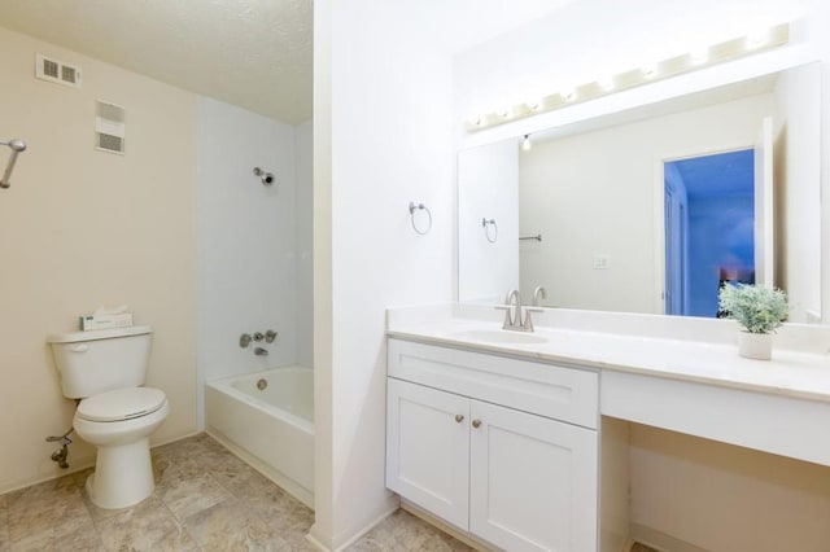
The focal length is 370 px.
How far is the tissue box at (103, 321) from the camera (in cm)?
213.3
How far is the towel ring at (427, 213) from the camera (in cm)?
188.0
